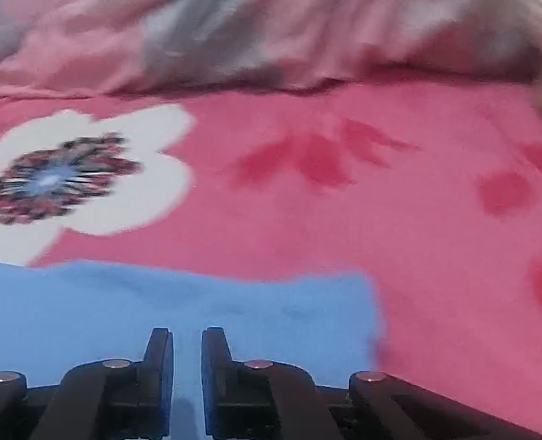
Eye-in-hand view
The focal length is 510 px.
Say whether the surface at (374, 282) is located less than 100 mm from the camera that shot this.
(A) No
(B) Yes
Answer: (A)
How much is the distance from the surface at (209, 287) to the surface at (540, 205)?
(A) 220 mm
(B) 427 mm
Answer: (A)
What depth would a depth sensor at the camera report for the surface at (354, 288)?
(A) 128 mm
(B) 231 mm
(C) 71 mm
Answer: (B)
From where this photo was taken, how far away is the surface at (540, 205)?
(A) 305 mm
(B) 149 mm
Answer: (A)
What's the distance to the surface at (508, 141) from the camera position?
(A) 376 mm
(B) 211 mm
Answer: (A)
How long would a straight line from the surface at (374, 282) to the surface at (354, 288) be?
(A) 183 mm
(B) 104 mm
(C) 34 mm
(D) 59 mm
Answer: (C)
